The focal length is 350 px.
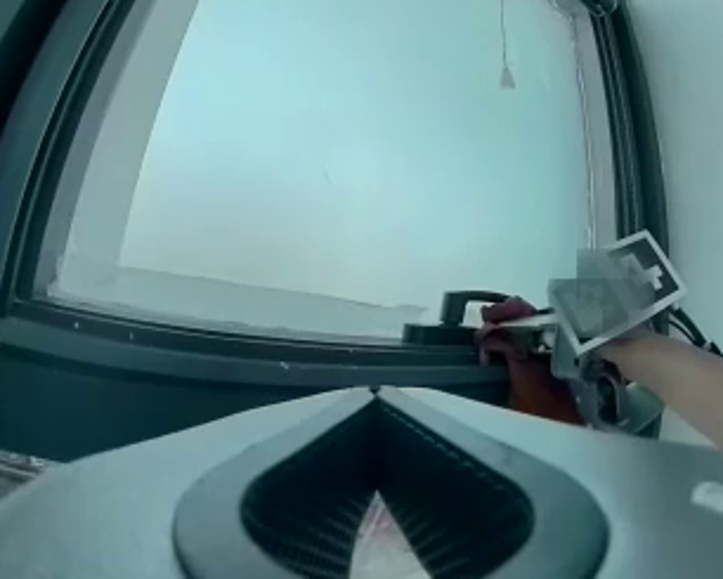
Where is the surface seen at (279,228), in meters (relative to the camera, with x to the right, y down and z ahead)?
(-0.078, -0.058, 0.333)

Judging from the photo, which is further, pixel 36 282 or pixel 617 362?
pixel 617 362

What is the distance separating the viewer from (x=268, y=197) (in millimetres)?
326

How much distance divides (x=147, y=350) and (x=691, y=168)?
856 millimetres

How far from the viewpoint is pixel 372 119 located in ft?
1.230

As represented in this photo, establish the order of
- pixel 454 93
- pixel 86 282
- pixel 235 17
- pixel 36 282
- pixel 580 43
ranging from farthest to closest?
pixel 580 43
pixel 454 93
pixel 235 17
pixel 86 282
pixel 36 282

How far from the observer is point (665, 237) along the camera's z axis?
0.537m

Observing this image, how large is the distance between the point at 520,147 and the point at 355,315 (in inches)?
14.83

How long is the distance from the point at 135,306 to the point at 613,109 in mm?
831

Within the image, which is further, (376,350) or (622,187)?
(622,187)

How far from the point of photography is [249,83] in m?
0.309

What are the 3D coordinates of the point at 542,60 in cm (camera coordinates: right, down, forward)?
(34.7, -42.1, 54.0)

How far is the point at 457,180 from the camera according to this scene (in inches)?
17.11

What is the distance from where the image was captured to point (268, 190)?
0.326 meters

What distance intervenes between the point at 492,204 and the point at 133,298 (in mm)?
439

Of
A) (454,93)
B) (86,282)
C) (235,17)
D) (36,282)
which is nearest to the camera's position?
(36,282)

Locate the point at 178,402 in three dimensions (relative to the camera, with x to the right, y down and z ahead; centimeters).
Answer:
(-12.5, 8.2, 23.4)

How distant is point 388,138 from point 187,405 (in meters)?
0.334

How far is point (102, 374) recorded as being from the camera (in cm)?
20.9

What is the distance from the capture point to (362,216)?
373 millimetres

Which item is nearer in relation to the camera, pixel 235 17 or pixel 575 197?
pixel 235 17

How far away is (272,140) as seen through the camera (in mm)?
325

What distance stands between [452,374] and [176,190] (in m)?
0.307
